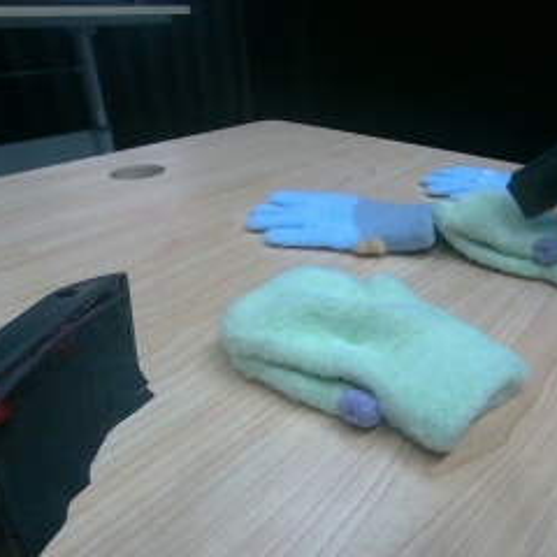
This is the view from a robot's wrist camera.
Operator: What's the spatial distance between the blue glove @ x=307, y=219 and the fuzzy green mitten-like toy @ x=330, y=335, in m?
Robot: 0.147
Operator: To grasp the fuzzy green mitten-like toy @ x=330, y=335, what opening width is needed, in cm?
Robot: 10.3
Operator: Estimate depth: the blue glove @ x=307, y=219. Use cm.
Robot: 33.0
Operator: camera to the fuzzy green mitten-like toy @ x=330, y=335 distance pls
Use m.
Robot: 0.198
